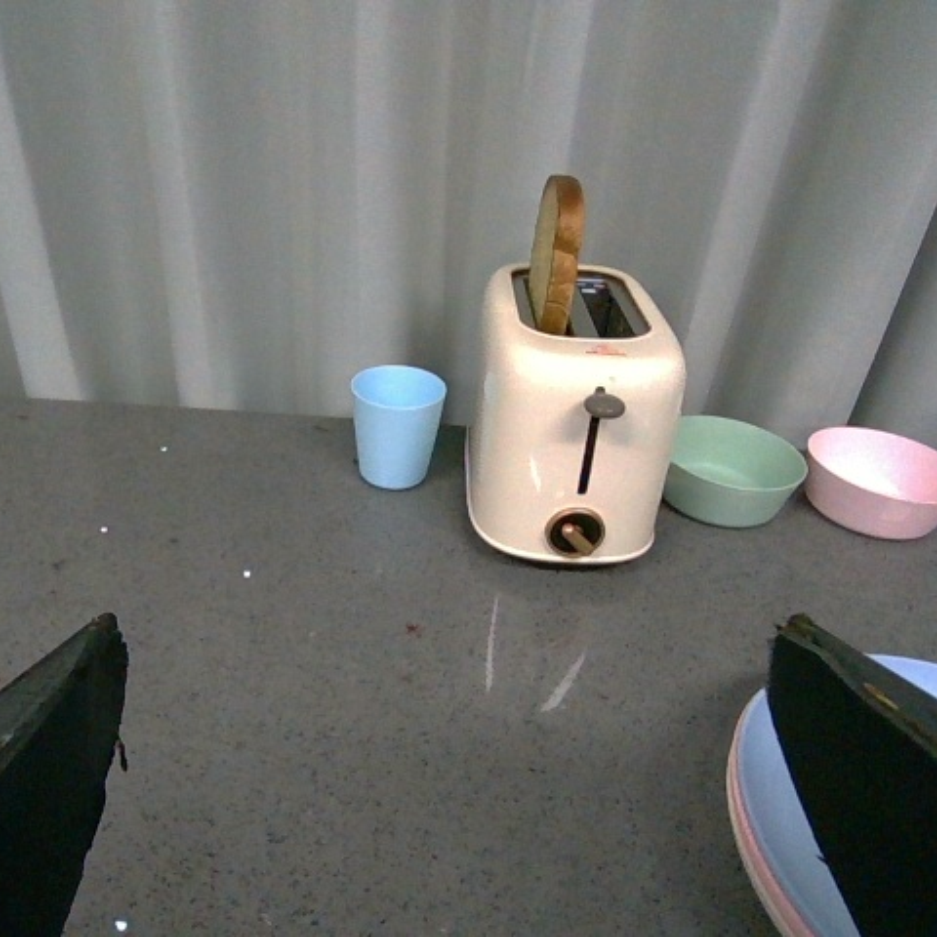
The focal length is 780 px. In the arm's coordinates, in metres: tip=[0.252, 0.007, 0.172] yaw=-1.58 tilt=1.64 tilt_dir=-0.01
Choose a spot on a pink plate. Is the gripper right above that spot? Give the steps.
Pink plate: at (750, 840)
Going straight down, the gripper lands: below the image
Error right in the image: about 0.166 m
Error up in the image: about 0.158 m
Image right, in the arm's axes = (cos(yaw), sin(yaw)) = (cos(-1.58), sin(-1.58)) = (-0.009, -1.000)
Image up, in the arm's axes = (-sin(yaw), cos(yaw)) = (1.000, -0.009)
Move = error right * image right + error up * image up = 0.166 * (-0.009, -1.000) + 0.158 * (1.000, -0.009) = (0.157, -0.167) m
Target = tip + move = (0.252, 0.007) + (0.157, -0.167) = (0.409, -0.160) m
Length of the move = sqrt(0.157^2 + (-0.167)^2) = 0.229 m
Lined up (within 0.02 m)? 0.229 >= 0.02, so no
